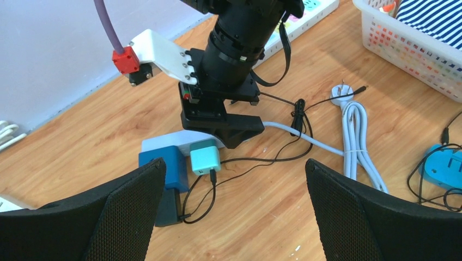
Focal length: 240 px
1. how far forward along the approach axis is the white power strip at 299,24 relative to the finger tips
(in mm) Format: JSON
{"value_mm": 386}
2. Is the white power strip at 299,24 on the left or right of the gripper as seen in the photo? Format: JSON
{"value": "right"}
